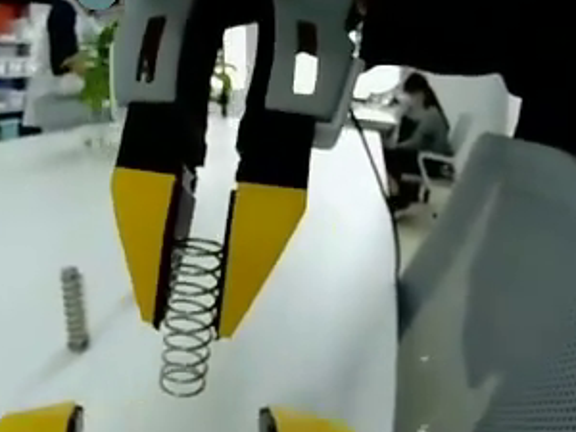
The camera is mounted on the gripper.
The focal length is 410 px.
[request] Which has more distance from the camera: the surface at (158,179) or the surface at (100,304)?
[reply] The surface at (100,304)
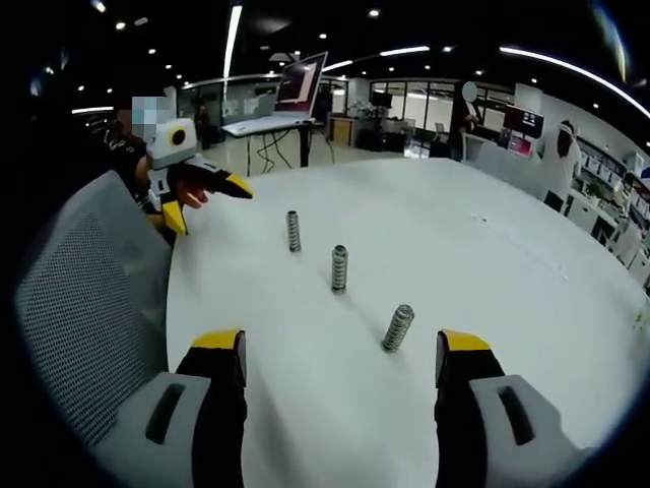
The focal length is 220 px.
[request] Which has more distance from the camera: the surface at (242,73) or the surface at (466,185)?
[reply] The surface at (242,73)
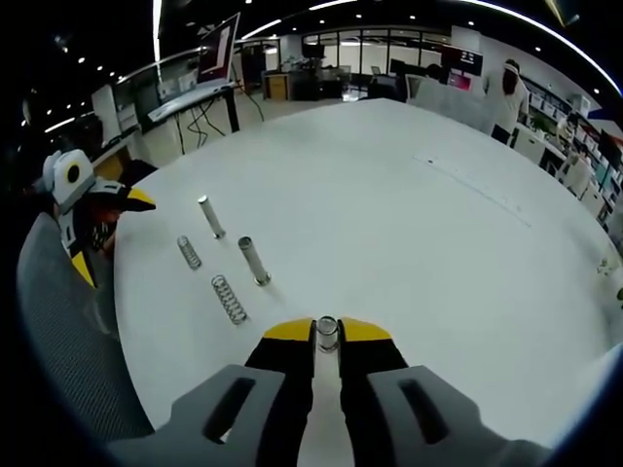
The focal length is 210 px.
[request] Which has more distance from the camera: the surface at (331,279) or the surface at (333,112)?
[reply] The surface at (333,112)
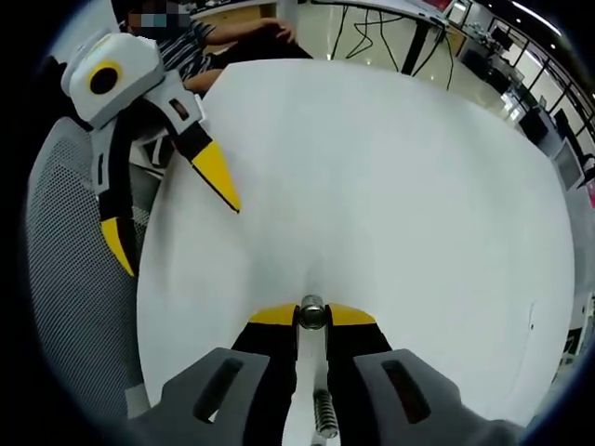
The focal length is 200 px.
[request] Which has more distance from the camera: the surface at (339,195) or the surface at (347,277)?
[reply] The surface at (339,195)
